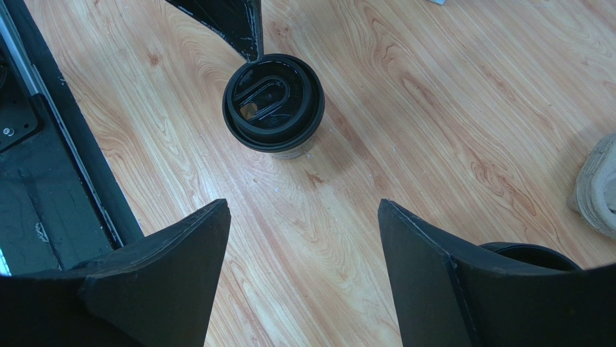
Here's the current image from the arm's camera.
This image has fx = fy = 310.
the black lid at pixel (x=272, y=100) approach depth from the fingertips = 0.130 m
the black lid at pixel (x=272, y=100) side relative to gripper (left/right) = left
